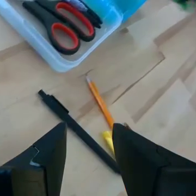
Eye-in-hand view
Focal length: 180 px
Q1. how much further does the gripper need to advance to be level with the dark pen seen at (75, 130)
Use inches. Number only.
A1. 3.6

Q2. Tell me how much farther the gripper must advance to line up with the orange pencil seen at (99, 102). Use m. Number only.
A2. 0.127

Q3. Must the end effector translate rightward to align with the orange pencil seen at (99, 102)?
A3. yes

